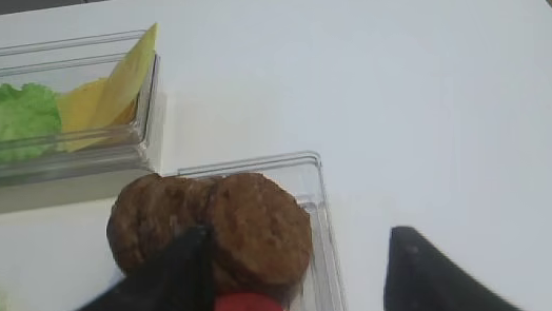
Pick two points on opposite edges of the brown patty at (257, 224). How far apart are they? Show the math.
True span ≈ 8.9 cm
Edges: (247, 173), (272, 290)
Span in pixels = √((272 - 247)² + (290 - 173)²) = 120 px
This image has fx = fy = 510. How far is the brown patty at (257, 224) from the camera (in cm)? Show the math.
Distance = focal length × true span / span in pixels = 510 × 8.9 / 120 = 37.8 cm
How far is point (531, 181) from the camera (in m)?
0.42
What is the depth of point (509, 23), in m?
0.56
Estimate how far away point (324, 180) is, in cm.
44.3
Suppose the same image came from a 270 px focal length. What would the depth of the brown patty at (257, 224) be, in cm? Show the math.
Distance = focal length × true span / span in pixels = 270 × 8.9 / 120 = 20.0 cm
